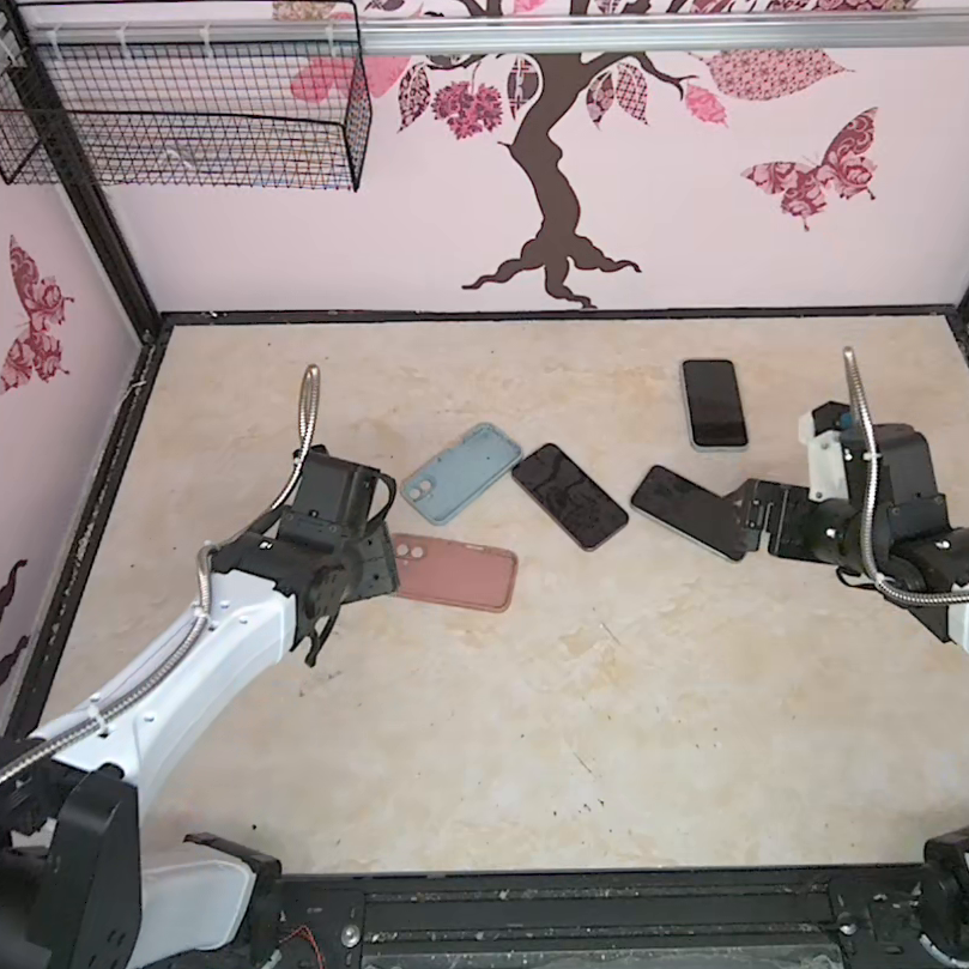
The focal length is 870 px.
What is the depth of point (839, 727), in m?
0.880
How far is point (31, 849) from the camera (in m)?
0.451
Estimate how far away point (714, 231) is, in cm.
119.8
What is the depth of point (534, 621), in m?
0.950
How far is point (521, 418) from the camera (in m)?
1.120
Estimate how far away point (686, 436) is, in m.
1.100
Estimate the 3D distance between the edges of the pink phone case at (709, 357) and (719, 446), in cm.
13.7
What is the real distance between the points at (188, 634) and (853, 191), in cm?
99.2
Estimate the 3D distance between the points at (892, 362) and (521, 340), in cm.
51.1
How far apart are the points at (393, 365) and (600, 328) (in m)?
0.298
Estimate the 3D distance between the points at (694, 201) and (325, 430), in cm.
57.4
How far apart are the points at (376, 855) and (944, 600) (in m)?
0.550
